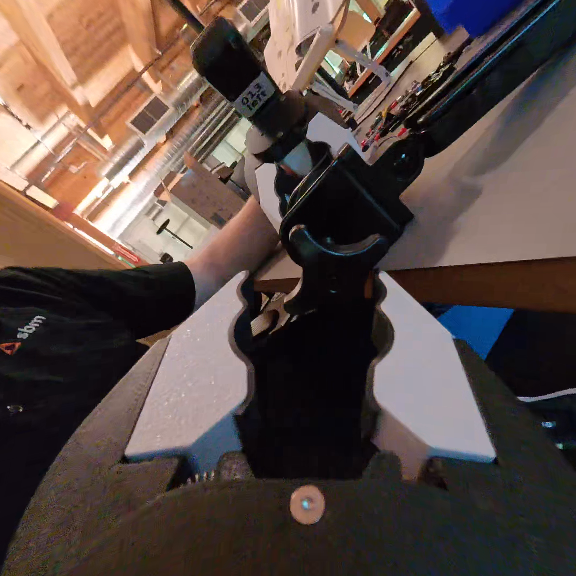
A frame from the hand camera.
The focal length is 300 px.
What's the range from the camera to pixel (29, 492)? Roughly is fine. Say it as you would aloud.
Ten inches
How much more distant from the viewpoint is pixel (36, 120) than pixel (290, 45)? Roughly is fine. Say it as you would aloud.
One hundred thirty inches
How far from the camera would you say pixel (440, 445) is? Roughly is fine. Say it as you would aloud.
Two inches
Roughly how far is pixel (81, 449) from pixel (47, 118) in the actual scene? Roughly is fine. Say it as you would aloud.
Two hundred twenty inches
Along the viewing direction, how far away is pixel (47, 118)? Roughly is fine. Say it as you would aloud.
One hundred sixty-six inches
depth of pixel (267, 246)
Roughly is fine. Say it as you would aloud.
Twenty inches
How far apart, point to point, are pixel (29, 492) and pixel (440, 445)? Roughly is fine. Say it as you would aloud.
Thirteen inches
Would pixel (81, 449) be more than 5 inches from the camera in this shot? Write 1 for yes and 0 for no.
0
